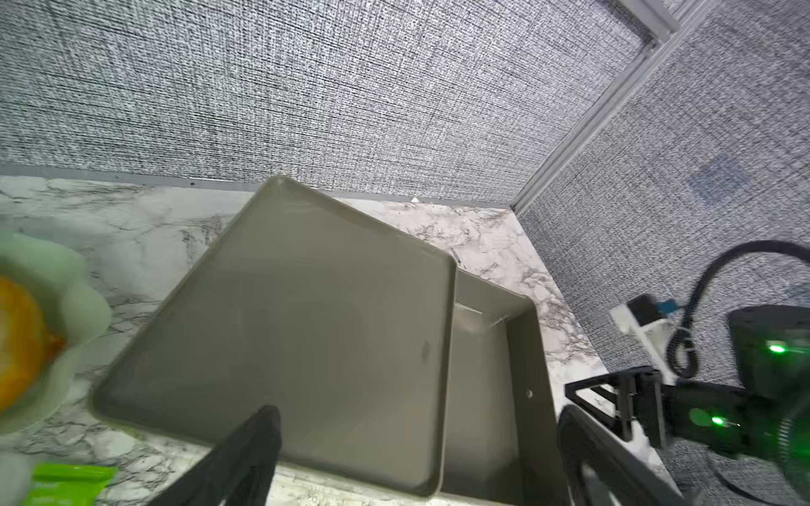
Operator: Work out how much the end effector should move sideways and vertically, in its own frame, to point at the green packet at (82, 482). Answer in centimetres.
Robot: 28.5 centimetres to the left, 18.8 centimetres down.
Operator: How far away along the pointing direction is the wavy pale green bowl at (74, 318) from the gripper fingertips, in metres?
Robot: 0.160 metres.
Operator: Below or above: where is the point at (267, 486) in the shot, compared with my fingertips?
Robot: Below.
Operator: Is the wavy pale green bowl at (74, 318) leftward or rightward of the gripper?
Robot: Left.
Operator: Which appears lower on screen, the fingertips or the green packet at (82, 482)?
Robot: The green packet at (82, 482).
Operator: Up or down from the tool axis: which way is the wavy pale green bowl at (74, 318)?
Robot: Down.
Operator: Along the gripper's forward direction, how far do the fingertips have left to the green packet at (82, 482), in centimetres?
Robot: 7.4 centimetres.
